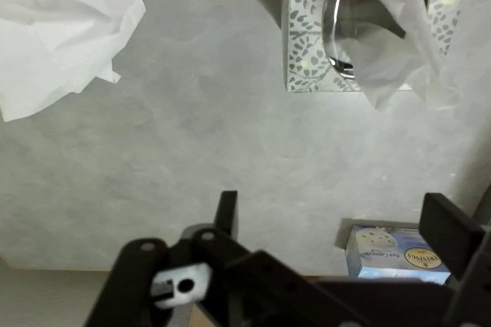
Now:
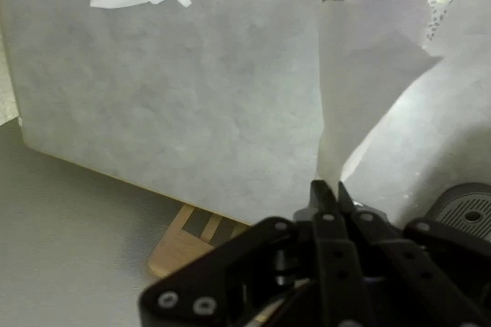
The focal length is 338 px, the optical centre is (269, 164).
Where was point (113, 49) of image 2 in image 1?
[55, 152]
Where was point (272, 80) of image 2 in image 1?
[249, 129]
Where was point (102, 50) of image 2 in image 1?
[44, 156]
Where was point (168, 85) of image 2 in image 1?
[134, 169]
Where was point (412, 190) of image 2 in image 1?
[452, 192]
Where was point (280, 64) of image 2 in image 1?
[252, 109]
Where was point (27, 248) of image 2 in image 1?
out of view
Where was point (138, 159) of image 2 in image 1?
hidden
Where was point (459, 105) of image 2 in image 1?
[485, 89]
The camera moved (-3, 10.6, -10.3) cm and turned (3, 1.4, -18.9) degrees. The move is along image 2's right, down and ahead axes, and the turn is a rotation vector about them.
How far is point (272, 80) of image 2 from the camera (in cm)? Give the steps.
Same point in image 1: (249, 129)
Lens distortion: small
With the camera's turn undone = (249, 129) rotated by (-3, -1.4, 18.9) degrees = (250, 141)
Disparity in y = 141 - 80 = 61 px
Pixels from centre = 141 - 164 = -23 px
Depth = (focal length × move down - pixels from centre × move ahead) / disparity = (338 × 10.6 - (-23) × (-10.3)) / 61 = (3582.8 - 236.9) / 61 = 3345.9 / 61 = 54.9 cm
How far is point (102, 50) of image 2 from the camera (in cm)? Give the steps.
Same point in image 1: (44, 156)
Lens distortion: small
With the camera's turn undone = (44, 156) rotated by (-3, -1.4, 18.9) degrees = (45, 99)
Disparity in x = 45 - 102 = -57 px
Pixels from centre = 45 - 269 = -224 px
Depth = (focal length × move right - pixels from centre × move ahead) / disparity = (338 × (-3) - (-224) × (-10.3)) / (-57) = (-1014 - 2307.2) / (-57) = -3321.2 / (-57) = 58.3 cm
